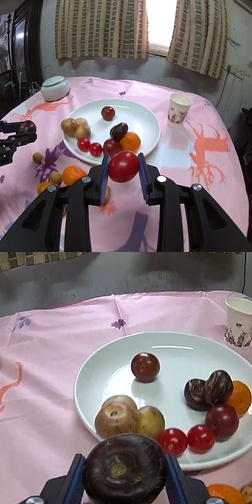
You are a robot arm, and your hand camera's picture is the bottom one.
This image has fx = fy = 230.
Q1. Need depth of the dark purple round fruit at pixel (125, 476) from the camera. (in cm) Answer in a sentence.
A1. The camera sees the dark purple round fruit at pixel (125, 476) at a depth of 10.2 centimeters.

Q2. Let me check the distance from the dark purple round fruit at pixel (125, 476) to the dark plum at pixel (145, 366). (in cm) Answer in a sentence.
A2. A straight line from the dark purple round fruit at pixel (125, 476) to the dark plum at pixel (145, 366) would be 22.6 centimeters long.

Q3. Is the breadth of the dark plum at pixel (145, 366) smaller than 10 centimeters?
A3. Yep

